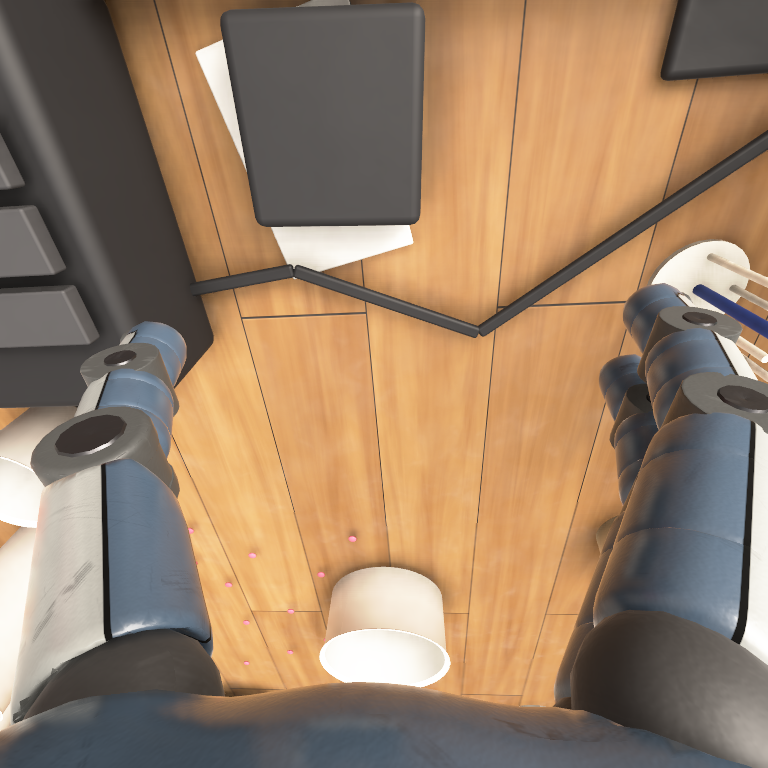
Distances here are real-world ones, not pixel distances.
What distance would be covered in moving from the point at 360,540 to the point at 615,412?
0.556 meters

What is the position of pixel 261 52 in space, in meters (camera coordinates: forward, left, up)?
(0.260, 0.078, 0.211)

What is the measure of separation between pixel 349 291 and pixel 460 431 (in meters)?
0.221

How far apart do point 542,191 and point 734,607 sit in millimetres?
371

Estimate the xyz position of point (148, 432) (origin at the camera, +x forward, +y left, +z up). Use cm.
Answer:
(8.1, 4.7, -1.0)

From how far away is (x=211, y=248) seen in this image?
0.384 m

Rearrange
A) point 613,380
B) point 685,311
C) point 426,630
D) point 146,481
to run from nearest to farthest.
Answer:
point 146,481 < point 685,311 < point 613,380 < point 426,630

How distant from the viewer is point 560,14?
0.284m

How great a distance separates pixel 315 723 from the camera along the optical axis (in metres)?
0.031

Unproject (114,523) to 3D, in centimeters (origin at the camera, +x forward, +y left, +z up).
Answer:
(6.2, 4.1, -2.1)

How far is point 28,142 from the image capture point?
9.25 inches

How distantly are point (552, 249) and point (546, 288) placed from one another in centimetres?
3.7

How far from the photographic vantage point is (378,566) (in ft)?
2.126

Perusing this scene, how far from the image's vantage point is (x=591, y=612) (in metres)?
0.066

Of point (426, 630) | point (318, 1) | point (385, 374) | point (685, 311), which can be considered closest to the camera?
point (685, 311)

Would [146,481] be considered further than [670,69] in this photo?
No

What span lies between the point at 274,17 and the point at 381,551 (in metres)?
0.615

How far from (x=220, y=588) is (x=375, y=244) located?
644 mm

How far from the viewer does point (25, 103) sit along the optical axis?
0.227 metres

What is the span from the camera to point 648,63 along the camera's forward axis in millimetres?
296

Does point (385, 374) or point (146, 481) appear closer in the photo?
point (146, 481)

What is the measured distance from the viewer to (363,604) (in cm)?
59.6

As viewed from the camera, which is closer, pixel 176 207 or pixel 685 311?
pixel 685 311
